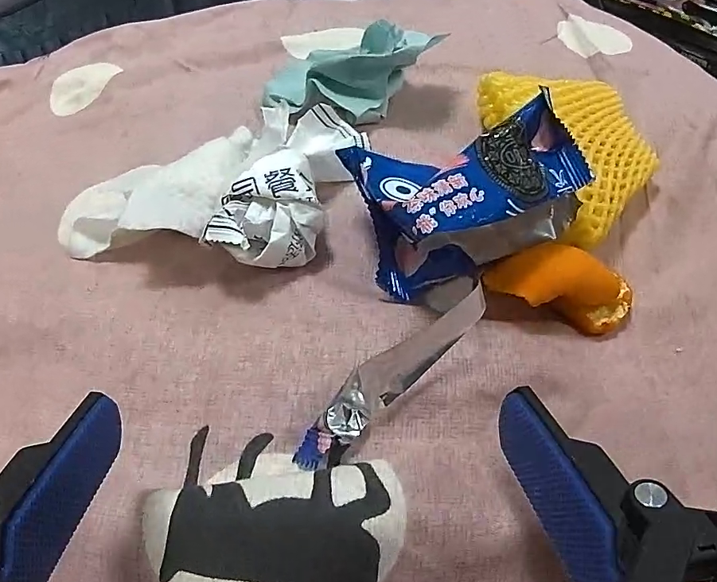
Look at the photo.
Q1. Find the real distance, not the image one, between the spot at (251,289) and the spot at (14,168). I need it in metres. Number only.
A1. 0.221

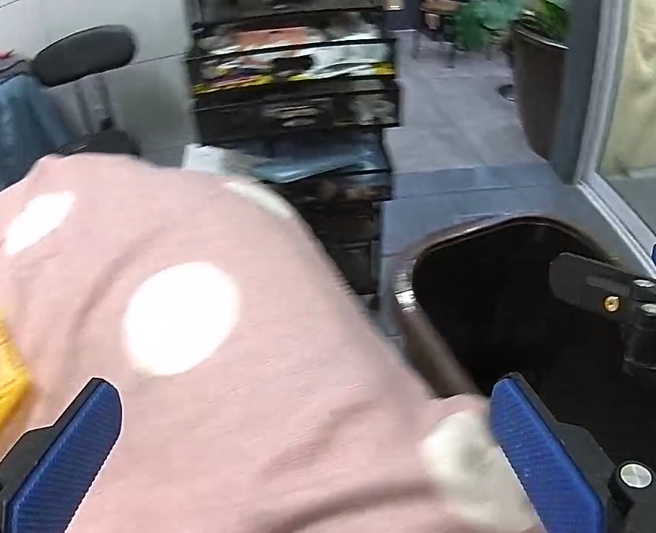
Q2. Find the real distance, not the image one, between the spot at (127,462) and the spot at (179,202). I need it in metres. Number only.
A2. 0.187

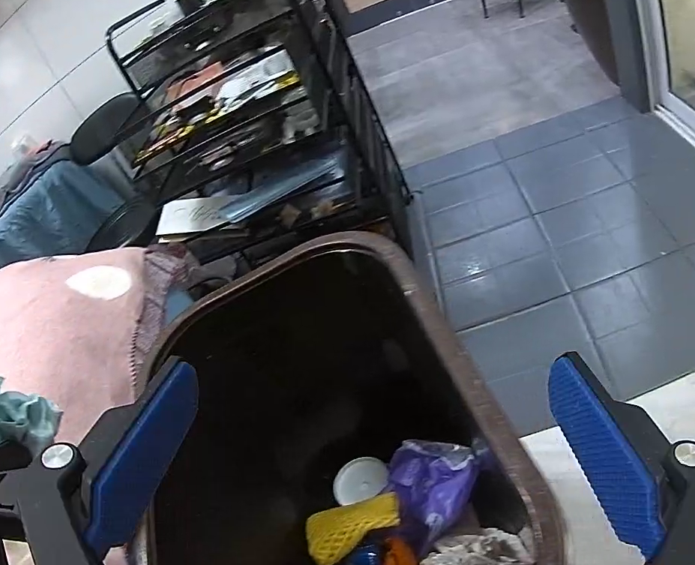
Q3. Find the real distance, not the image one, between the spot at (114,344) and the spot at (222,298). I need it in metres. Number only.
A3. 0.110

